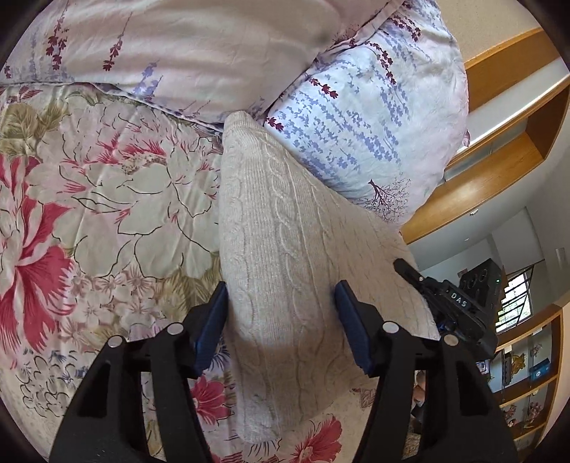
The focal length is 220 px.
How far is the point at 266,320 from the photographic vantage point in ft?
0.329

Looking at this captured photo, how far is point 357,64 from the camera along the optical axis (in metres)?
0.173

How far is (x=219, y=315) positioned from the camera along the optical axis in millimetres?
94

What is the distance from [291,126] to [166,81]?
13.0cm

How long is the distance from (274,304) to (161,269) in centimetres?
6.5

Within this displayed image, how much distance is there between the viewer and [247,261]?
0.368 ft

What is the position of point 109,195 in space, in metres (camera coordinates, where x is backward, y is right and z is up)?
(-0.096, -0.101, 0.022)

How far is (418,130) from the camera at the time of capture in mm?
245

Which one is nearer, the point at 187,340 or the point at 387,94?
the point at 187,340

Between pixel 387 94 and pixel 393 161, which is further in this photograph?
pixel 393 161

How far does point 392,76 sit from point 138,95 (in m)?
0.267

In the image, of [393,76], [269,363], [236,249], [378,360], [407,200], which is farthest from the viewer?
[407,200]

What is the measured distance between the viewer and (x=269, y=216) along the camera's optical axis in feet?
0.414

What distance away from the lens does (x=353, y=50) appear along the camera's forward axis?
0.168m

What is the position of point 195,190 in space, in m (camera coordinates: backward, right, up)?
(-0.146, -0.064, 0.031)

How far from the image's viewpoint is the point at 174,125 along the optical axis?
0.527 ft

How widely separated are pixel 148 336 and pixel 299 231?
10.3 cm

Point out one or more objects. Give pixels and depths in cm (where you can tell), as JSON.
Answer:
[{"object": "floral bedspread", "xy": [89, 214]}, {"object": "tree motif", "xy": [388, 201], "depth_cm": 31.4}, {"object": "beige cable-knit sweater", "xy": [285, 249]}]
